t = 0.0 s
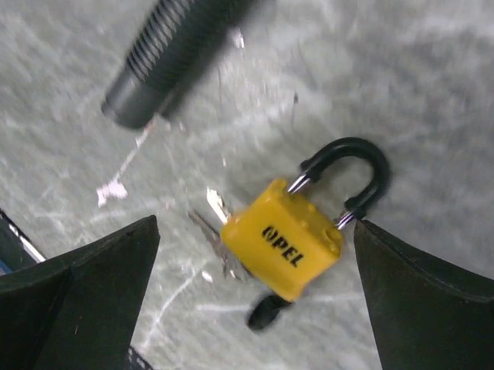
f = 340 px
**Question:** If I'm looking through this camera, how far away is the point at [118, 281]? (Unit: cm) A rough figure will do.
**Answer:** 11

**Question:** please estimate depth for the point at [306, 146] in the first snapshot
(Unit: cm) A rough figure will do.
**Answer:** 15

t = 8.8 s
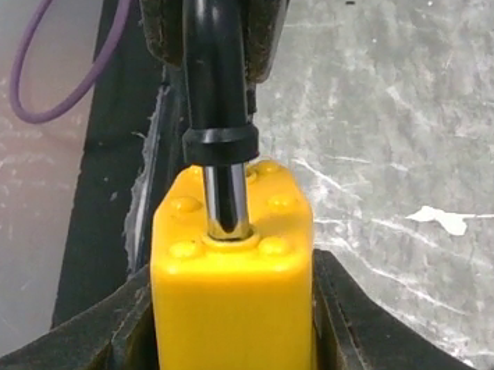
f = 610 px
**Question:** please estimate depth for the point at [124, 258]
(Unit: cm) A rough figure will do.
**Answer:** 40

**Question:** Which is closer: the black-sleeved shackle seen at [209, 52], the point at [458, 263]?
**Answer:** black-sleeved shackle seen at [209, 52]

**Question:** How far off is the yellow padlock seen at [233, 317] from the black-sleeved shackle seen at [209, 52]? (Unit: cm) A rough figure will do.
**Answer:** 4

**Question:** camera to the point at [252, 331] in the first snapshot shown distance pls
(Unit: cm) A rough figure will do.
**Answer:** 22

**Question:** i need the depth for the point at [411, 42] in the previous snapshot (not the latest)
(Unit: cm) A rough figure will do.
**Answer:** 12

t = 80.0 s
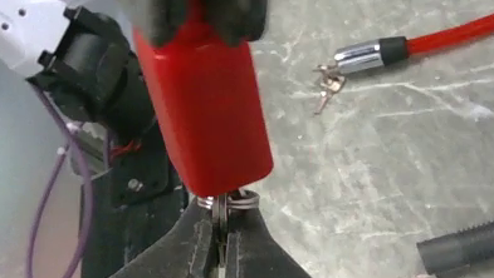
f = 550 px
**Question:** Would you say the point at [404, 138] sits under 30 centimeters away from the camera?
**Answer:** nope

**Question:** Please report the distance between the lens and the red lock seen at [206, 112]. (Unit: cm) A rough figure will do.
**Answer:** 9

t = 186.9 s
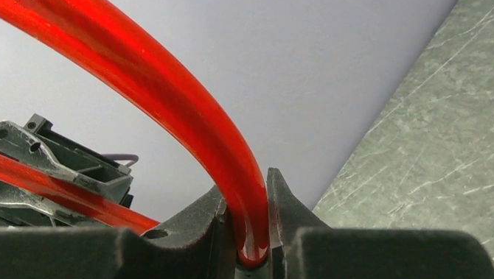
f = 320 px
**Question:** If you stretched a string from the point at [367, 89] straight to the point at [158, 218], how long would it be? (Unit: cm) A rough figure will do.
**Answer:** 61

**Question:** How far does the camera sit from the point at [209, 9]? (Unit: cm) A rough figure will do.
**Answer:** 66

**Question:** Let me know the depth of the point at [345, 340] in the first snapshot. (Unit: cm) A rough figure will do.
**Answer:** 19

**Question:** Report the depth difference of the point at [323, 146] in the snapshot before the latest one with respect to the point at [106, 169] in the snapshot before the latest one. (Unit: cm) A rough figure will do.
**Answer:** -11

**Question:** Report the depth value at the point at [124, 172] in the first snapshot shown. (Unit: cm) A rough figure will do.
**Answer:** 21

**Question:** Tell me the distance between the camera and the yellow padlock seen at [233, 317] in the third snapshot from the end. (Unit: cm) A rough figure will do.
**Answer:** 9

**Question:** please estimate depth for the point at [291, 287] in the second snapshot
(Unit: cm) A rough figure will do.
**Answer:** 9

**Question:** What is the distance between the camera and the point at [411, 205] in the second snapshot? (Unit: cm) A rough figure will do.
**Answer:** 36

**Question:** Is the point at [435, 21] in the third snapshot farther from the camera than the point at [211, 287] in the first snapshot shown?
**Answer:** yep

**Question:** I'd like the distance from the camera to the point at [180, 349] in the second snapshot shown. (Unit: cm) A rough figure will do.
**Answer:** 9

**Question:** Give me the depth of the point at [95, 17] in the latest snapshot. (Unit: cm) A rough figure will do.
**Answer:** 6

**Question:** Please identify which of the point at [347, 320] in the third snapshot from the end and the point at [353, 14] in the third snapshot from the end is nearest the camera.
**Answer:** point at [347, 320] in the third snapshot from the end

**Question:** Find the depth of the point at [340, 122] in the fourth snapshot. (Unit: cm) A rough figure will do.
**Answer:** 77

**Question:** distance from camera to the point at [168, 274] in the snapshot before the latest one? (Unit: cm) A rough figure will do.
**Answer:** 9

